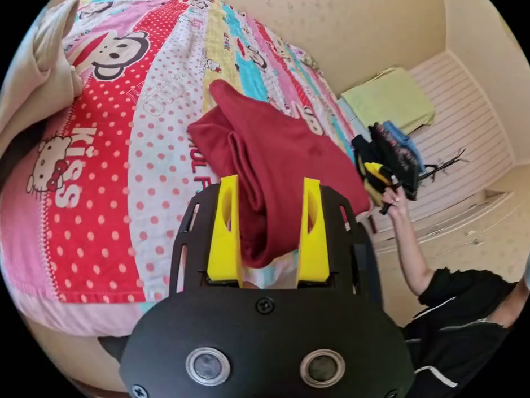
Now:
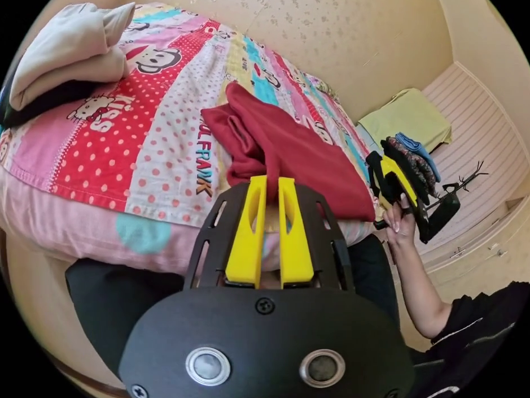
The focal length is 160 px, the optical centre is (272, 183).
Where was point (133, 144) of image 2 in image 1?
[116, 218]
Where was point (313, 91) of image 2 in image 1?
[298, 66]
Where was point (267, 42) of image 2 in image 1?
[249, 9]
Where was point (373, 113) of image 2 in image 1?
[356, 88]
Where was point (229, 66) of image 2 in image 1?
[209, 48]
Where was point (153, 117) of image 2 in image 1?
[128, 162]
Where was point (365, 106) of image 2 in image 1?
[349, 80]
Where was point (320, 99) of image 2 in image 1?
[306, 75]
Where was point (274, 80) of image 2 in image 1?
[259, 59]
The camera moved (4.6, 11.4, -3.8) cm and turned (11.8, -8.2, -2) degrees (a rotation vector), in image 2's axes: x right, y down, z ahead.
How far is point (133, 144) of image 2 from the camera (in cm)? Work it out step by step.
Match in image 1: (116, 218)
Lens distortion: too large to triangulate
Estimated depth ≈ 17.3 cm
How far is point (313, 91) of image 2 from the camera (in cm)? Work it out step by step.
Match in image 1: (298, 66)
Lens distortion: too large to triangulate
Estimated depth ≈ 132.3 cm
